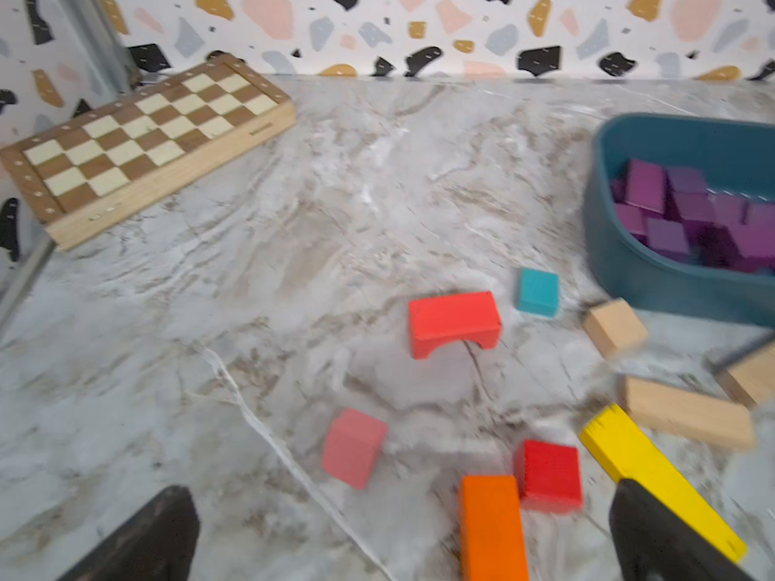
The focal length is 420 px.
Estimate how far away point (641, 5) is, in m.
0.485
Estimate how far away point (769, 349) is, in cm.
28.2
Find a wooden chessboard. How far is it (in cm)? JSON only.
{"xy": [91, 170], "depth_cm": 35.0}
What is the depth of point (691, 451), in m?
0.257
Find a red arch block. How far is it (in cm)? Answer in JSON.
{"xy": [449, 317], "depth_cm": 27.3}
